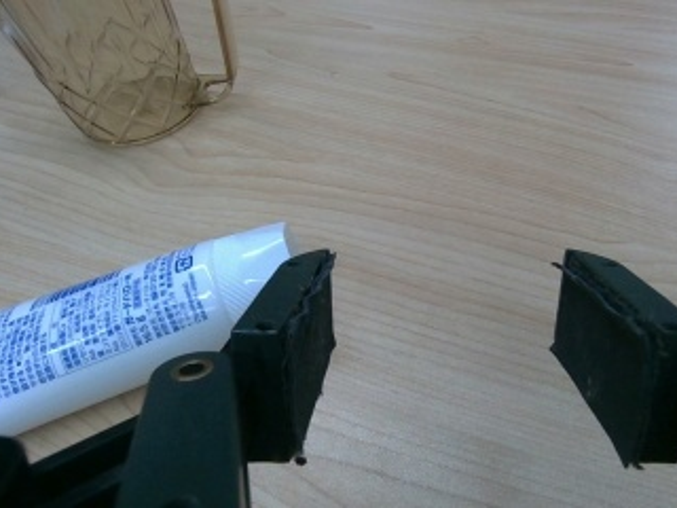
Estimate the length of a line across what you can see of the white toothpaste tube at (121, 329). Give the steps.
Real size: about 3.8 cm
Endpoints: (103, 275), (139, 383)
Size in pixels = sqrt((139 - 103)^2 + (383 - 275)^2) = 114 px
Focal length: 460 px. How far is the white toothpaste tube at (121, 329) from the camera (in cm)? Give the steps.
Distance from the camera = focal length * real size / size in pixels = 460 * 3.8 / 114 = 15.3 cm
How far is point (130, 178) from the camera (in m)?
0.23
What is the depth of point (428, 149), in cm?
24.2
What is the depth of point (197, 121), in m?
0.26
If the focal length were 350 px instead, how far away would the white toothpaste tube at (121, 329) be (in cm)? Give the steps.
Distance from the camera = focal length * real size / size in pixels = 350 * 3.8 / 114 = 11.7 cm
